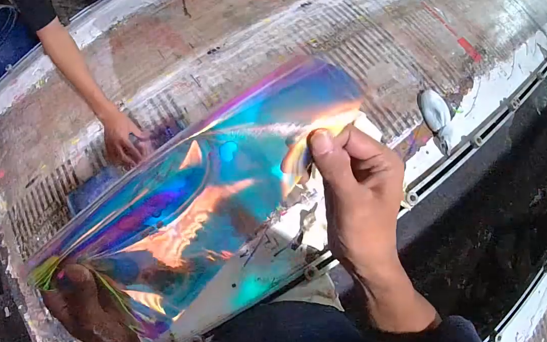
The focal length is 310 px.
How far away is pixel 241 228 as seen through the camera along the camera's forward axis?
9.54 inches

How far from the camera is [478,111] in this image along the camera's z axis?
0.804 meters

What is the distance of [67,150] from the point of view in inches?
30.51

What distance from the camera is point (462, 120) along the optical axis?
0.780 m

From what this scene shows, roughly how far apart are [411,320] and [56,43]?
908mm

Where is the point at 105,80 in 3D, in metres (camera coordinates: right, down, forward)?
(-0.512, -0.304, 0.849)

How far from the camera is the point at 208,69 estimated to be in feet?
2.749

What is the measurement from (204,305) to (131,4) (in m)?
1.031

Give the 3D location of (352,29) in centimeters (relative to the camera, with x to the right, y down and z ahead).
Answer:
(26.1, -44.2, 87.9)

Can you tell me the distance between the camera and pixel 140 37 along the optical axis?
2.908 feet

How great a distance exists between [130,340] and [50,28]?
75.5 centimetres

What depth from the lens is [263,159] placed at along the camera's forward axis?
0.230 m

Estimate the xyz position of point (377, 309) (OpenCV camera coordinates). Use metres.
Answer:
(0.111, 0.134, 0.280)

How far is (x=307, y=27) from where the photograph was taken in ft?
2.868

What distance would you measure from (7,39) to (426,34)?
1753 millimetres

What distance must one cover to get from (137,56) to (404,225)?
1.324m

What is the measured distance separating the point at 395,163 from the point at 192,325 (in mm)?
594

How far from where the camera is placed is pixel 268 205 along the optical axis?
24.3cm
